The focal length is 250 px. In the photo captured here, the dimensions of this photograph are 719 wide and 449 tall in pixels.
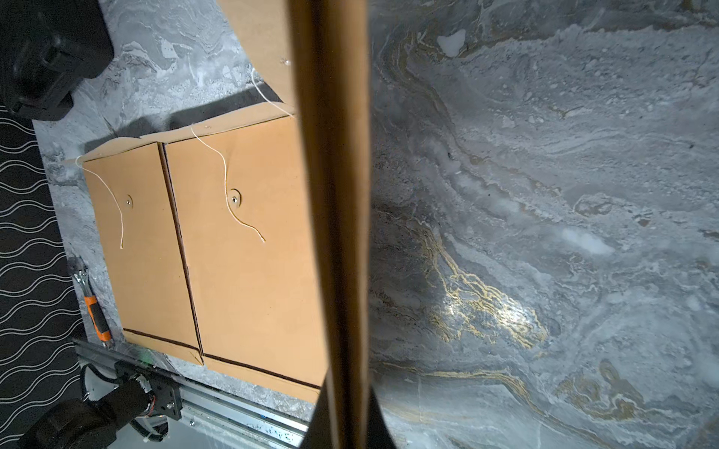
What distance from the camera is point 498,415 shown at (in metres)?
0.237

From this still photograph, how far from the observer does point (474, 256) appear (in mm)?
224

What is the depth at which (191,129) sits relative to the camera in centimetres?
32.4

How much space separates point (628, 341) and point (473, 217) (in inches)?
5.42

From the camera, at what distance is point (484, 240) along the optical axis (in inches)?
8.58

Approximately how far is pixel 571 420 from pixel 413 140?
0.861 feet

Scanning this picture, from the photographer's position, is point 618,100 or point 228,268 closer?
point 618,100

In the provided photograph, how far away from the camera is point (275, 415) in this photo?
36.6 centimetres

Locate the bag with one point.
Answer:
(334, 194)

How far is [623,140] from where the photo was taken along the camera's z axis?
173 millimetres

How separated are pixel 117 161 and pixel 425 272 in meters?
0.509

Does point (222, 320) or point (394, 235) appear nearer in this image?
point (394, 235)

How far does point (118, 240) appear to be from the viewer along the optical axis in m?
0.459

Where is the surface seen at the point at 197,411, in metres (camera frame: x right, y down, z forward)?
(-0.269, 0.320, 0.447)

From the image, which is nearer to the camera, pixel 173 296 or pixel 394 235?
pixel 394 235

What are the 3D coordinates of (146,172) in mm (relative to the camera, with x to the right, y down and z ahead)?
(-311, -68, 387)

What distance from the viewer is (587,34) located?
0.565 ft

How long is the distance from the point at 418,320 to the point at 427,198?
116 mm
